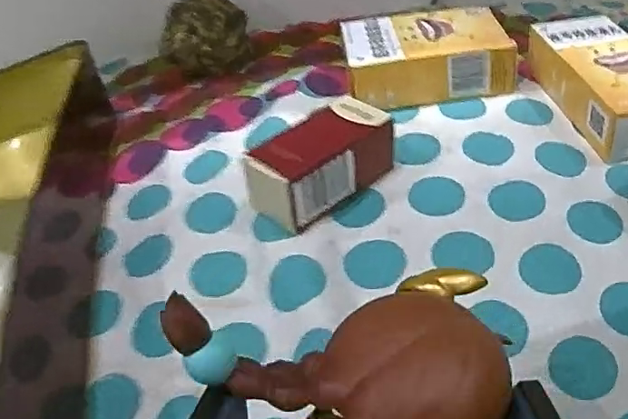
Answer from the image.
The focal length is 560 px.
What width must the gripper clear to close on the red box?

0.037 meters

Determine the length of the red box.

0.068 meters

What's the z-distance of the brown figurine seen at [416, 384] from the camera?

0.103 meters

